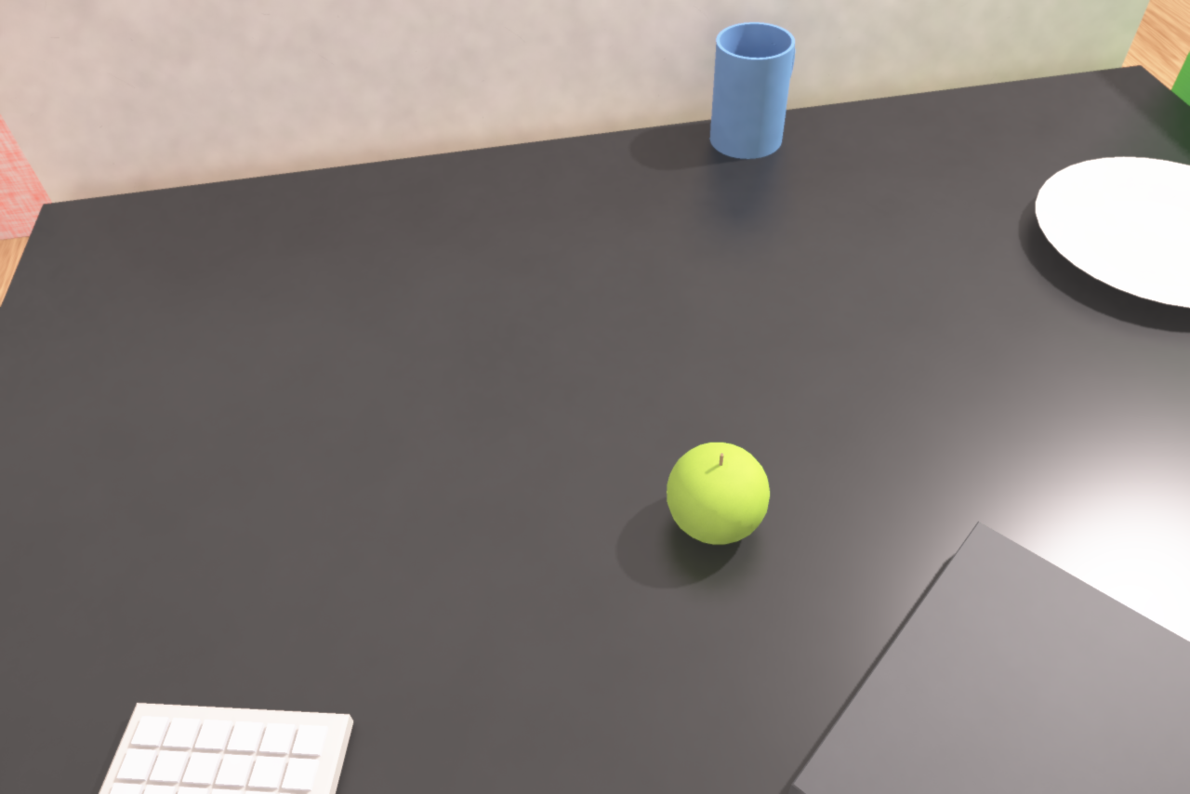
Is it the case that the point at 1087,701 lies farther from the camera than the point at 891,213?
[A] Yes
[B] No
B
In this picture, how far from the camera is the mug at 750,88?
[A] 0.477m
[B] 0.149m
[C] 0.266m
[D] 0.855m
D
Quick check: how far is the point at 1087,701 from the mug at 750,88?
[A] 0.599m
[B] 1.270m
A
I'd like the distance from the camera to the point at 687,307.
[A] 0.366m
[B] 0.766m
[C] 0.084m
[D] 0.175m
B
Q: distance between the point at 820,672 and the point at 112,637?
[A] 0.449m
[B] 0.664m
A
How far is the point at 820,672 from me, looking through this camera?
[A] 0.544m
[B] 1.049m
A
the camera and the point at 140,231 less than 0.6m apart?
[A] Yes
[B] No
B
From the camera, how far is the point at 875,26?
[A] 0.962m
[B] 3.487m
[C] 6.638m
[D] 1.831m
A
